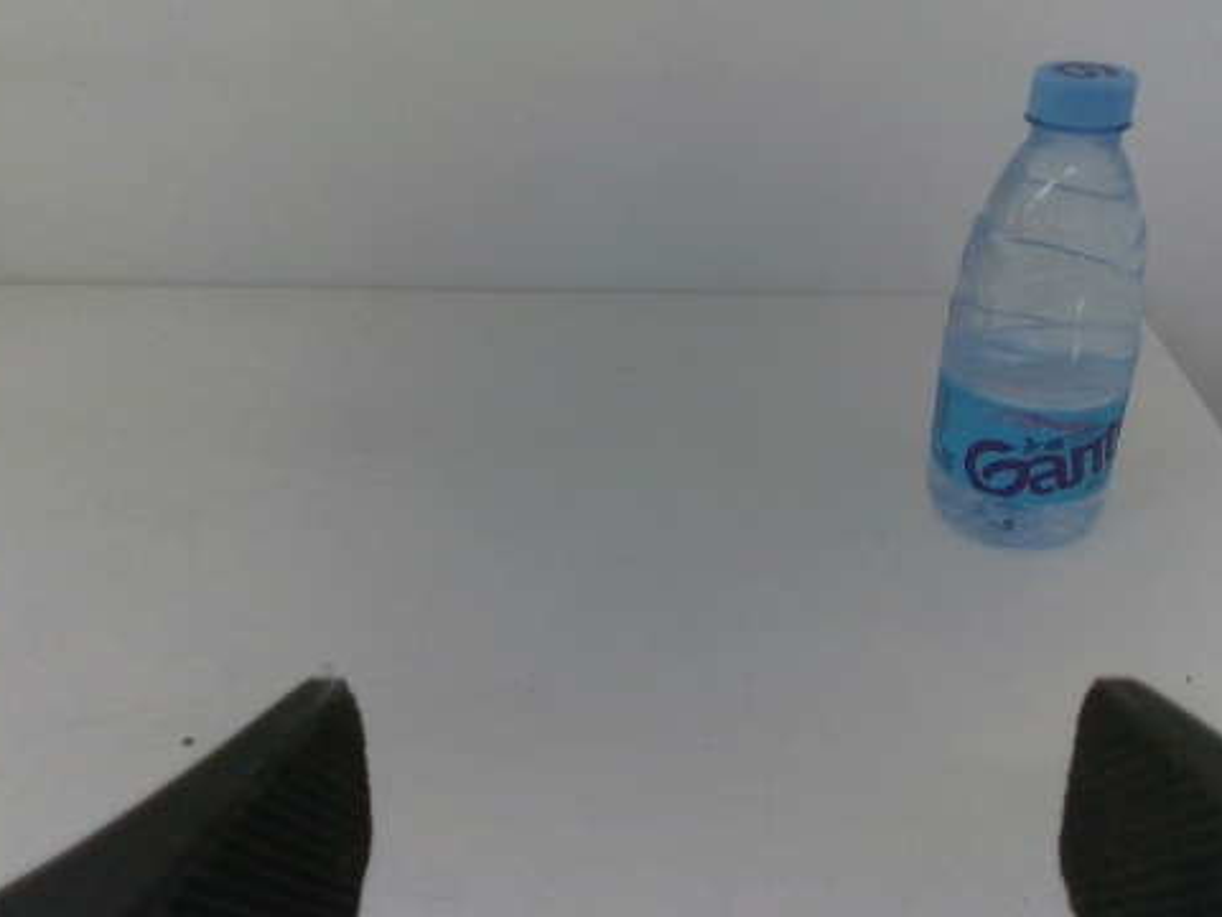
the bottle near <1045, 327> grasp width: 6.2 cm
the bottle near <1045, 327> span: 16.7 cm
